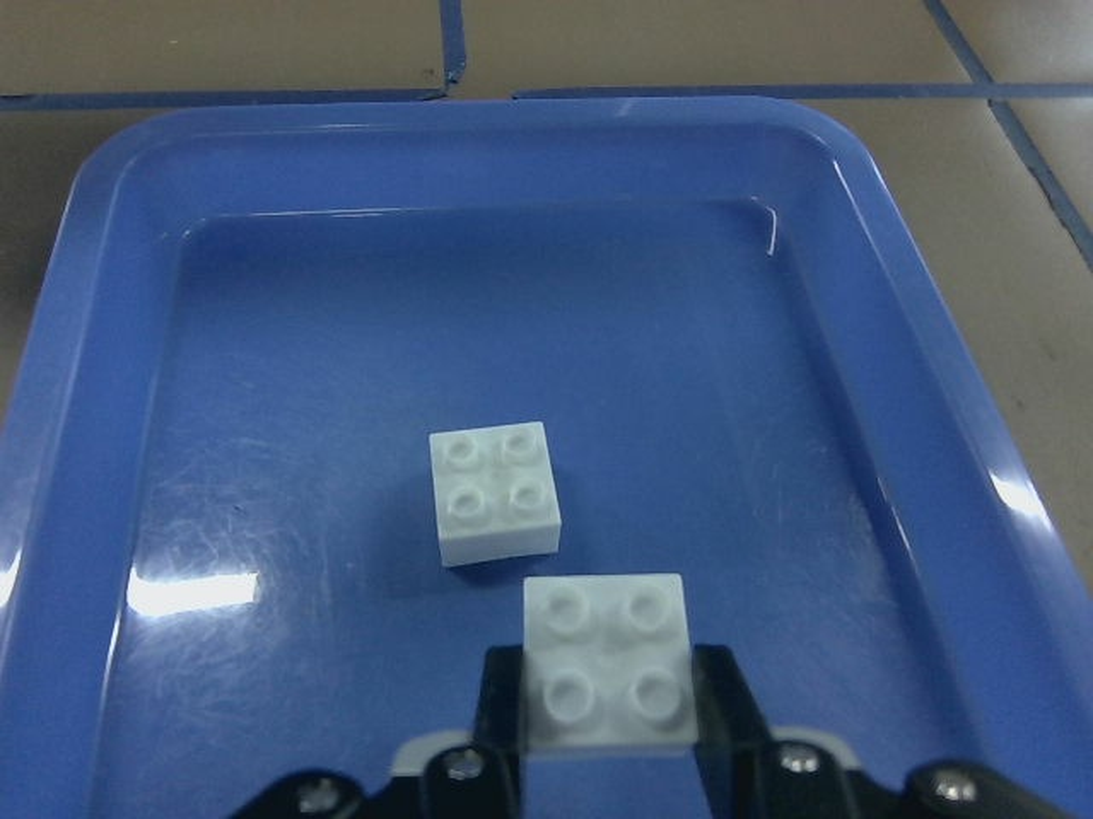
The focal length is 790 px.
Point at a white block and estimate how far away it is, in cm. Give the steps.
Position in the image: (496, 493)
Opposite edges: (485, 428), (503, 556)
Size in the image = sqrt((503 - 485)^2 + (556 - 428)^2) = 129 px
Actual size: about 3.6 cm
Distance = focal length * actual size / size in the image = 790 * 3.6 / 129 = 22.0 cm
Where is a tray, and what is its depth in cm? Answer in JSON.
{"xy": [680, 282], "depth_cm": 28.4}
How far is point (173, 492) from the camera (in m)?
0.23
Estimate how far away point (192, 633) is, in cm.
20.6
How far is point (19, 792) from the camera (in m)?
0.17
